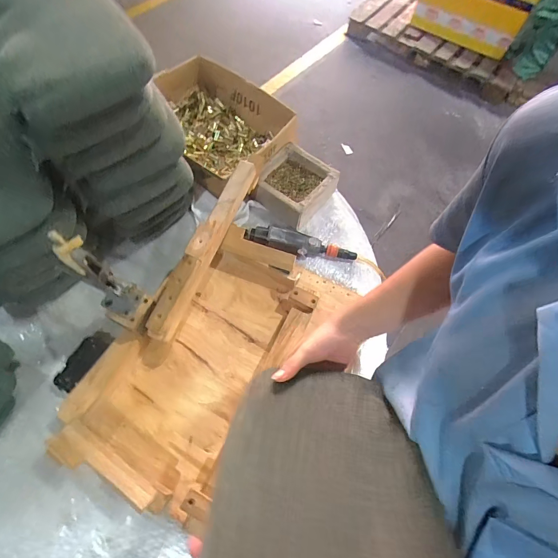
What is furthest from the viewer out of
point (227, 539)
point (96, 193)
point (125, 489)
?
point (96, 193)

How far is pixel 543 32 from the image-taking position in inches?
64.79

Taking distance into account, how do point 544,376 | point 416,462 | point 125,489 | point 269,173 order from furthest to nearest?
point 269,173 → point 125,489 → point 416,462 → point 544,376

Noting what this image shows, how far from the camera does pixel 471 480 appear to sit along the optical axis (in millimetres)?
274

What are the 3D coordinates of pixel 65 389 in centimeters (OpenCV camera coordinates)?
(-41.3, 21.4, 67.2)

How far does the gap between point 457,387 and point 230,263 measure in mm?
602

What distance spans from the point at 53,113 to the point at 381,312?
562 mm

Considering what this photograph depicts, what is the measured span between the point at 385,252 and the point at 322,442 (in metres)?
1.440

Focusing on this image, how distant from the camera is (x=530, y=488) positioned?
0.209 metres

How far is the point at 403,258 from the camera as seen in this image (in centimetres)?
172.4

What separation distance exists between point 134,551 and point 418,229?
164.9 cm

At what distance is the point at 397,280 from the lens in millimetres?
483

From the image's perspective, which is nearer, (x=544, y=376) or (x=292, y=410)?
(x=544, y=376)

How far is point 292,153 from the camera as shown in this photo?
0.907 meters

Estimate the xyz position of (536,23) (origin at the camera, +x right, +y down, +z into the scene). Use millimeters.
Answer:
(1154, -1148, 1563)

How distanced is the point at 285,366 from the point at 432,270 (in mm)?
232

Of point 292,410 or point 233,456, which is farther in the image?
point 292,410

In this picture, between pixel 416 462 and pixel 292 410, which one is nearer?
pixel 416 462

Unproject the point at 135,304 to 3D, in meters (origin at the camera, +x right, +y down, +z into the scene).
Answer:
(-0.269, 0.048, 0.652)

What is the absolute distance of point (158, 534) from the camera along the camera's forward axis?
592mm

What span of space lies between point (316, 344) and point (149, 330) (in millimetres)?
339

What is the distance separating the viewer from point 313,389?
454 millimetres

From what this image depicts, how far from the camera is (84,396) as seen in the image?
64.0 cm
